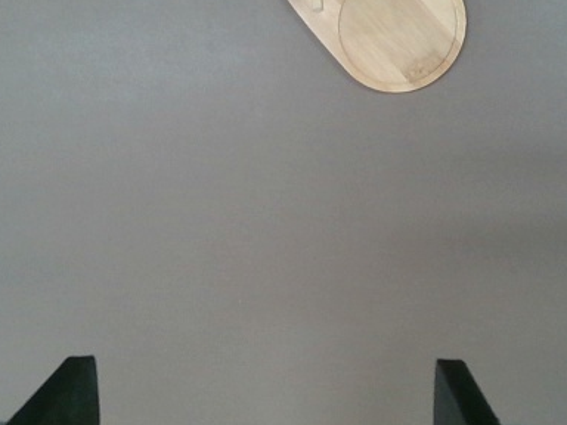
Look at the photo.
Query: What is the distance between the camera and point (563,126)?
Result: Somewhere near 0.580 m.
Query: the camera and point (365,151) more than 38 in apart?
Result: No.
